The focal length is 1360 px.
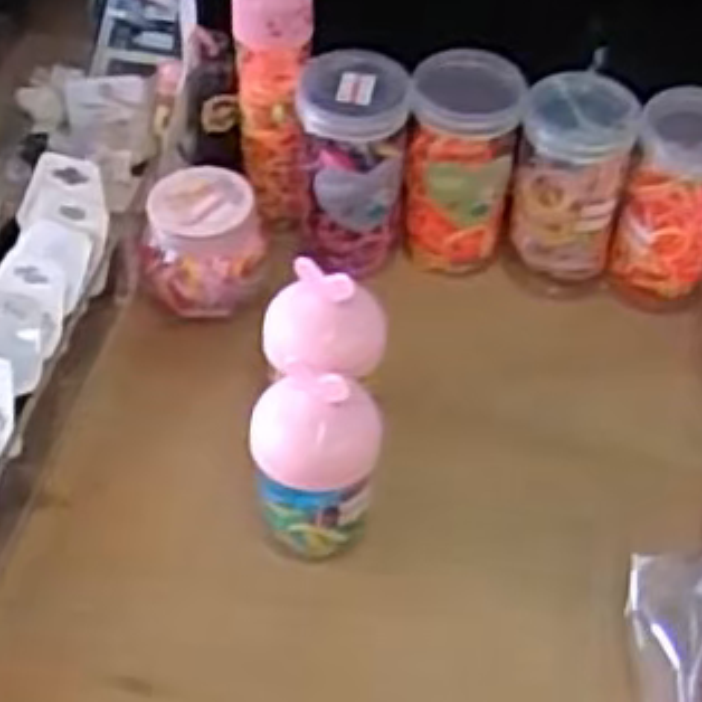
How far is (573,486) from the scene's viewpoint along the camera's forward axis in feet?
2.053

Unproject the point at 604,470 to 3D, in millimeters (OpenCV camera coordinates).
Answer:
(119, 56, 636)

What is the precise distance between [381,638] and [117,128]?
330 millimetres

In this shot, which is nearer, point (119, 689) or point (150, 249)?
point (119, 689)

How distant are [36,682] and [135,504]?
0.312 ft

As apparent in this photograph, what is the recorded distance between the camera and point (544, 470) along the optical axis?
24.83 inches

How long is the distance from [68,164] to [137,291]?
7.4cm

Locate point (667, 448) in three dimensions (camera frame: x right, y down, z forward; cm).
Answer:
(15.0, 4.6, 64.2)

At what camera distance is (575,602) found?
1.901ft

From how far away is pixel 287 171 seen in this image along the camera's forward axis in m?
0.715

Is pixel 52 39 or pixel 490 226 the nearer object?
pixel 490 226

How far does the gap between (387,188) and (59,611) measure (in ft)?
0.838

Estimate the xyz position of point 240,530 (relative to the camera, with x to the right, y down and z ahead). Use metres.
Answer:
(-0.049, 0.080, 0.606)

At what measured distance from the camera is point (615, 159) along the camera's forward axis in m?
0.654

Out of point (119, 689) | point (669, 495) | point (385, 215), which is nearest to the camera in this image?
point (119, 689)

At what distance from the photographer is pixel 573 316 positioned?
711 millimetres

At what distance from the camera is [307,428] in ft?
1.817

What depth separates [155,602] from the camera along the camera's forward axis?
58.6cm

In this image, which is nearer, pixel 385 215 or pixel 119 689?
pixel 119 689

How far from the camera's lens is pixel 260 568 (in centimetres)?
59.5

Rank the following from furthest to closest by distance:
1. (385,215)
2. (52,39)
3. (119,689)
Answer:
1. (52,39)
2. (385,215)
3. (119,689)

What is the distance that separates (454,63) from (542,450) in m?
0.197

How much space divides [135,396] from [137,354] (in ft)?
0.089
